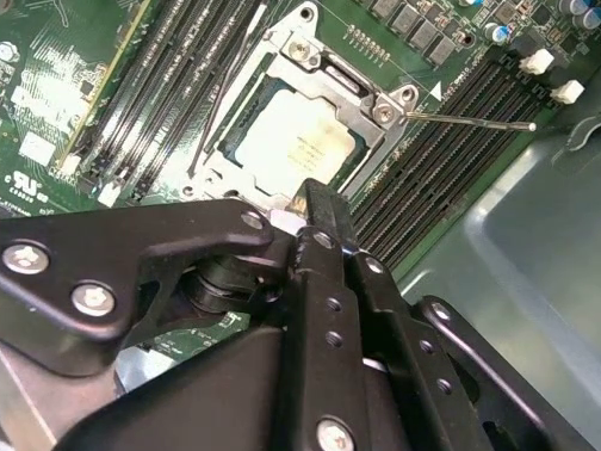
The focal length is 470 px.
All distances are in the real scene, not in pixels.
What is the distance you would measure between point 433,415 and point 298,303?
30 mm

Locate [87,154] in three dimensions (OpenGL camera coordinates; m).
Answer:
(-0.094, 0.031, -0.206)

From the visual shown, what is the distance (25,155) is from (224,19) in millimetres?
111

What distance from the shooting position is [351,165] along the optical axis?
0.222 m

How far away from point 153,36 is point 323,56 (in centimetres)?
7.1

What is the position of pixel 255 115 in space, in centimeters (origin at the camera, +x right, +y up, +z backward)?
(-2.0, 4.8, -20.7)

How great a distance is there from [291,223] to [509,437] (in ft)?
0.248

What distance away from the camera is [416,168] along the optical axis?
0.229 m

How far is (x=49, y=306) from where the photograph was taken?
0.063 metres

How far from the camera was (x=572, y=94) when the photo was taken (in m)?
0.201

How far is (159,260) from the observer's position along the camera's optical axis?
0.087 m

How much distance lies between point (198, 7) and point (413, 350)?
0.532 feet

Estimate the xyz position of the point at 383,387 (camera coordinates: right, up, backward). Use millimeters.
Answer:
(15, -30, -88)

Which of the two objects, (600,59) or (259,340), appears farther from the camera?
(600,59)

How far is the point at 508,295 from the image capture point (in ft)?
0.640

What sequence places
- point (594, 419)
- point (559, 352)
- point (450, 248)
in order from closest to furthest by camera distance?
1. point (594, 419)
2. point (559, 352)
3. point (450, 248)

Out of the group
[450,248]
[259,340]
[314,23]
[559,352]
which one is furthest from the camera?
[450,248]

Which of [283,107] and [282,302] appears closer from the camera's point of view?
[282,302]

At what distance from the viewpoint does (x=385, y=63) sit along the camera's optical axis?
0.208m

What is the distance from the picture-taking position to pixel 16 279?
6.3 cm

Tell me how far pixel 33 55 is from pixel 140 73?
0.148 feet

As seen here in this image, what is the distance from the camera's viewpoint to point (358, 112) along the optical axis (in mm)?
209

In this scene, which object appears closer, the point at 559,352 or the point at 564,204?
the point at 559,352
